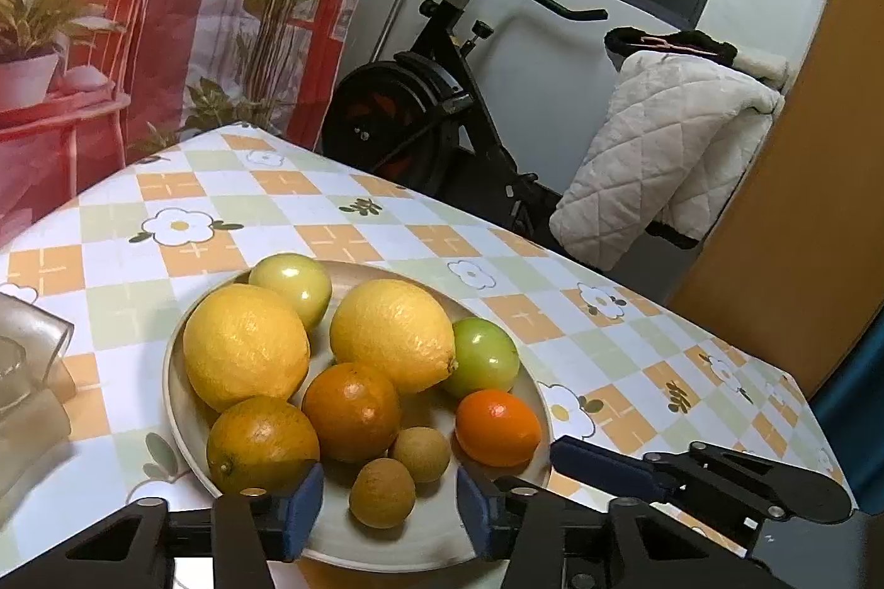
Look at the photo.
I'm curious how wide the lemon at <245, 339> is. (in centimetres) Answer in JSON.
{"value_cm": 5.2}
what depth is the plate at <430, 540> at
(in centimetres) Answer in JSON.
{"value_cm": 19.3}
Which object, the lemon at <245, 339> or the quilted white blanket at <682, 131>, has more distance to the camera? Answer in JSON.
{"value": "quilted white blanket"}
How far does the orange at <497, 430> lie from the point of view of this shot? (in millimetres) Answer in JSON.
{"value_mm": 218}
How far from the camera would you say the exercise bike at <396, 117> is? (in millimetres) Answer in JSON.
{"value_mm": 1161}
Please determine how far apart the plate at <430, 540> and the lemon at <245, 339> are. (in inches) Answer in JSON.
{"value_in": 4.5}
